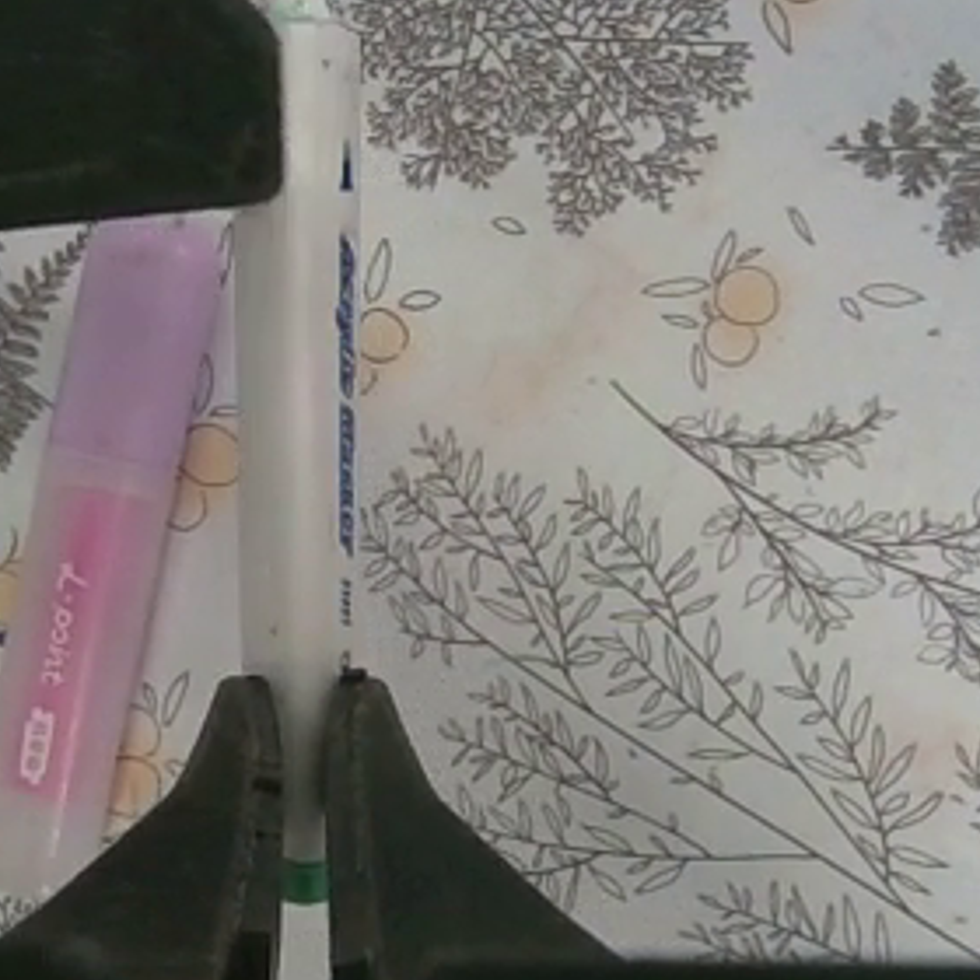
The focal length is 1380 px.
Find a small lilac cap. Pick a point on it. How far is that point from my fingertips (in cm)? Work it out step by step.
Where the fingertips would meet: pixel (313, 714), depth ≈ 14.9 cm
Small lilac cap: pixel (152, 285), depth ≈ 23.8 cm
Forward = object depth - fingertip depth = 23.8 - 14.9 = 8.9 cm
Right of the fingertips ≈ -2.9 cm
Down from the fingertips ≈ -6.3 cm
Distance = √(forward² + right² + down²) = √(8.9² + (-2.9)² + (-6.3)²) = 11.3 cm
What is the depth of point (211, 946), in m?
0.08
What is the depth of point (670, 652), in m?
0.22
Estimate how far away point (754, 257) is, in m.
0.22
